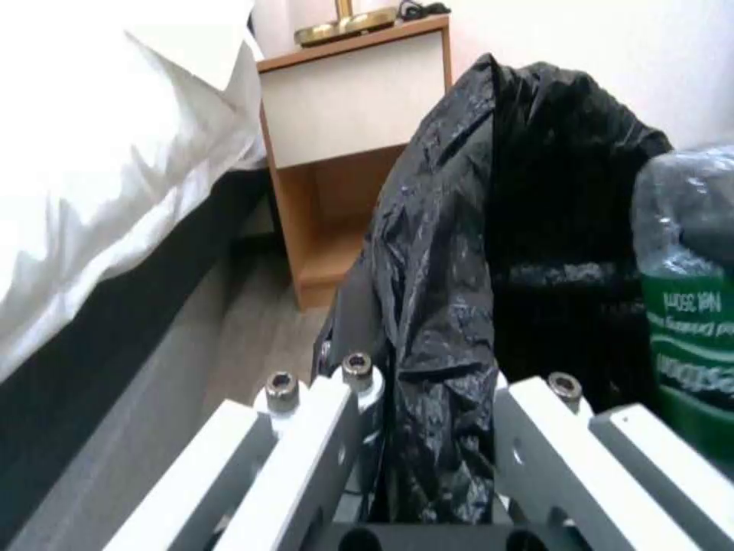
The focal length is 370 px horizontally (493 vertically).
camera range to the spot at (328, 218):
1107 mm.
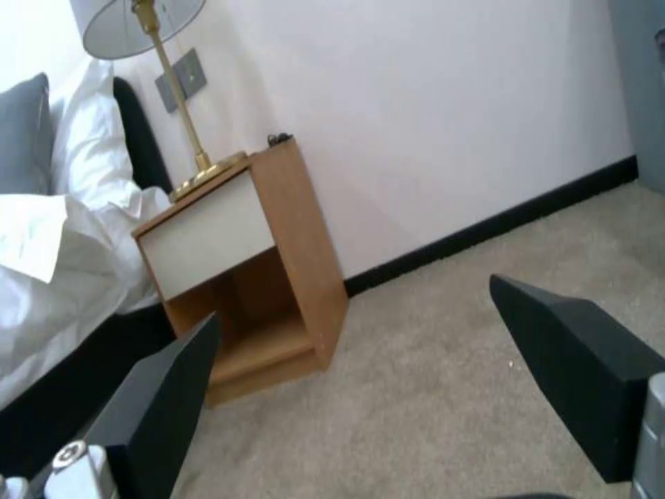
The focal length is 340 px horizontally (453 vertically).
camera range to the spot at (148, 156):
1133 mm.
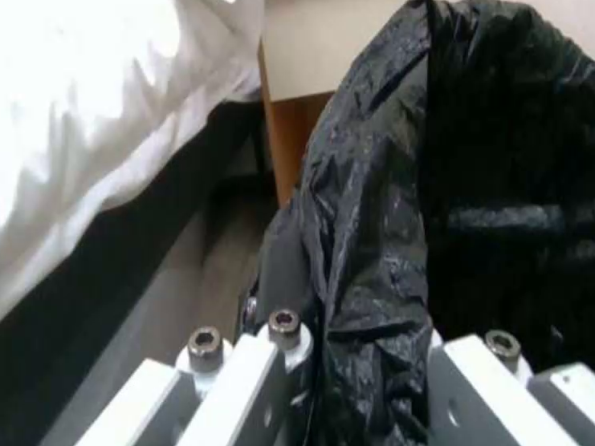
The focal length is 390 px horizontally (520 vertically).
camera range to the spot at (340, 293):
104 mm.
